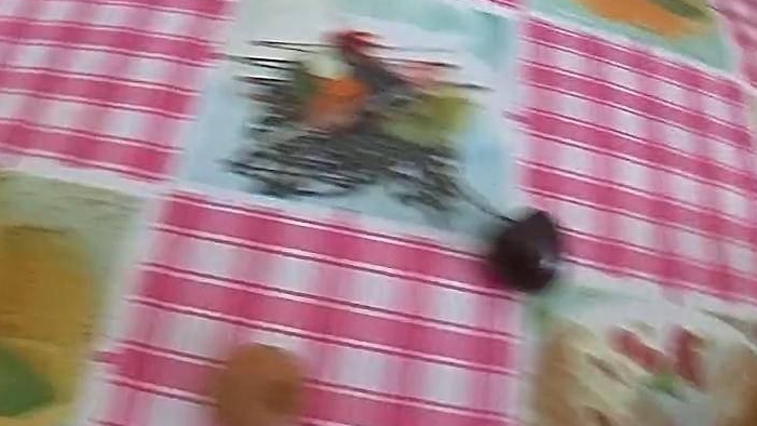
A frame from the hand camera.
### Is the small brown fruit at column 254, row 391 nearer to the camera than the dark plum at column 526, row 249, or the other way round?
the small brown fruit

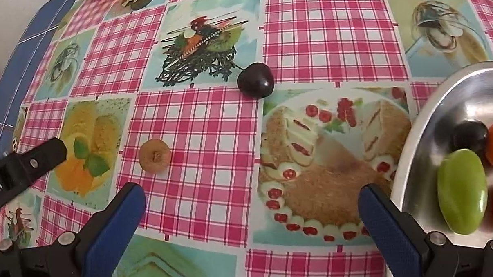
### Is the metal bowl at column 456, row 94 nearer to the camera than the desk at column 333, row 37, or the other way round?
the metal bowl

